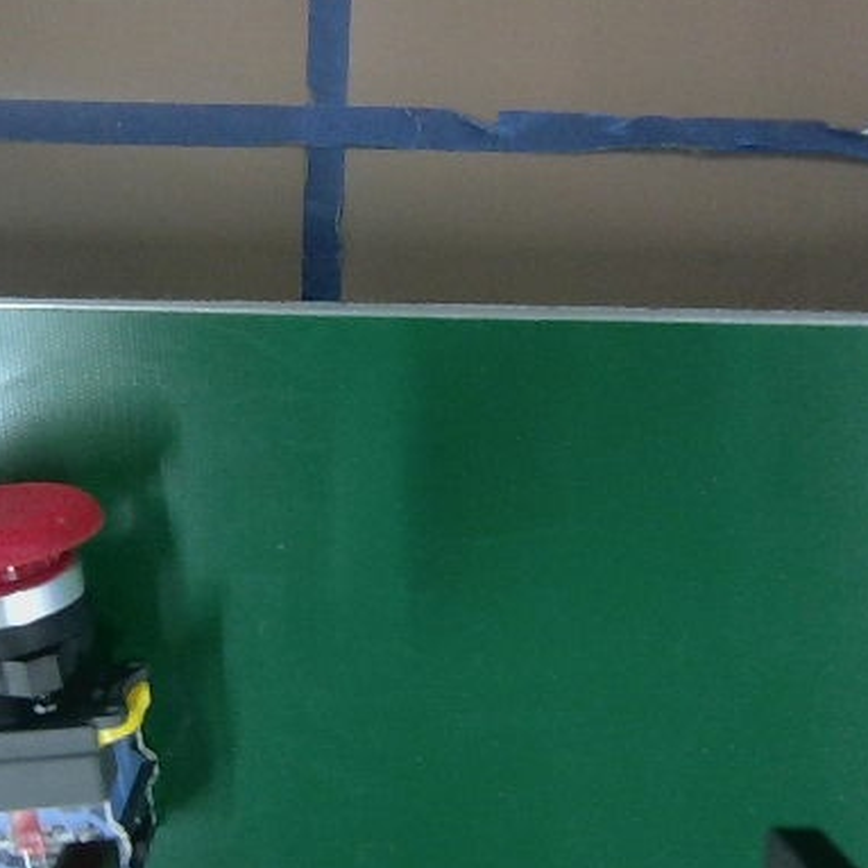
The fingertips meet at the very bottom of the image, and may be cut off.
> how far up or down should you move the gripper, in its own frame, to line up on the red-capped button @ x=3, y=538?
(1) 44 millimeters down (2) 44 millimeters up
(2)
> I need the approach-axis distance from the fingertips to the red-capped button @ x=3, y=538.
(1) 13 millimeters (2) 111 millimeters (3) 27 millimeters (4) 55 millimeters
(3)
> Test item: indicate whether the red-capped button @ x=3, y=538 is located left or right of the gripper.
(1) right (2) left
(2)
